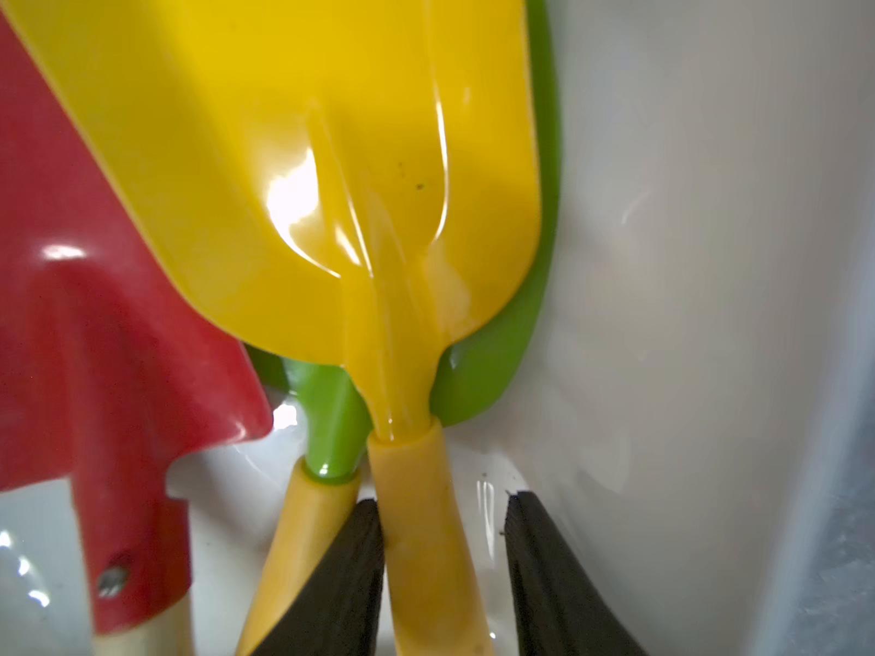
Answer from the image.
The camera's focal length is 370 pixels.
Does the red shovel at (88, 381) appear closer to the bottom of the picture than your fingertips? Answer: No.
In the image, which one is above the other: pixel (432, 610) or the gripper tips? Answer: The gripper tips appear above pixel (432, 610) in the image.
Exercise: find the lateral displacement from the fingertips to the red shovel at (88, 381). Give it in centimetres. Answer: Close to 7.1 cm to the left.
